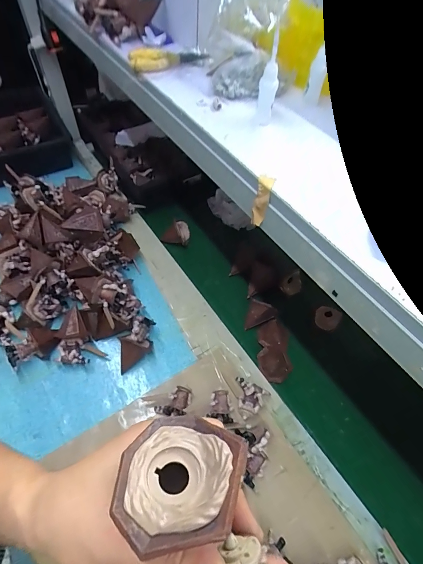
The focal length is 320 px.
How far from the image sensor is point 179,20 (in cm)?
53.6

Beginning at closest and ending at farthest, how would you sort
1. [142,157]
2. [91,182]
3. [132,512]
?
[132,512] → [91,182] → [142,157]

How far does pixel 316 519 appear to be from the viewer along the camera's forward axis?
48.3 cm

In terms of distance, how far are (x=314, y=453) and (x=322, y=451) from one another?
0.51 inches

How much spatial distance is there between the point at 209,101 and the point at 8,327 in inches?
19.55

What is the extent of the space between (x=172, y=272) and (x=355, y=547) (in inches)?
22.34

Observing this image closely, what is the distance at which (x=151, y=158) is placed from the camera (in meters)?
0.954

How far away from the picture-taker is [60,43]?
76.0cm

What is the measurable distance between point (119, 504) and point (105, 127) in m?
1.087

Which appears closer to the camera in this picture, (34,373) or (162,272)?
(34,373)

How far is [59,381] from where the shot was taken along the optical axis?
1.923ft

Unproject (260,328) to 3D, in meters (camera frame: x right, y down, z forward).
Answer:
(0.100, 0.094, 0.656)

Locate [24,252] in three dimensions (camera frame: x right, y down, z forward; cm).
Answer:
(-38.8, -6.2, 67.1)

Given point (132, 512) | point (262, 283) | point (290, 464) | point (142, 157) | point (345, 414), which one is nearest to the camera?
point (132, 512)

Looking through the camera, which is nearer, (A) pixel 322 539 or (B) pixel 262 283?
(A) pixel 322 539

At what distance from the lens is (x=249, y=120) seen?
424 millimetres

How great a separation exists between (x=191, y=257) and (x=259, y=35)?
16.90 inches

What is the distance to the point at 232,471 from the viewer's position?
0.506ft

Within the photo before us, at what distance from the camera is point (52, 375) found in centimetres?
58.9

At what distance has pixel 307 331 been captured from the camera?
705 millimetres

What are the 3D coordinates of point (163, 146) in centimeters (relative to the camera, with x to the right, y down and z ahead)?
(-14.1, -39.8, 95.1)

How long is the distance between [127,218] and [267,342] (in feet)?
1.504
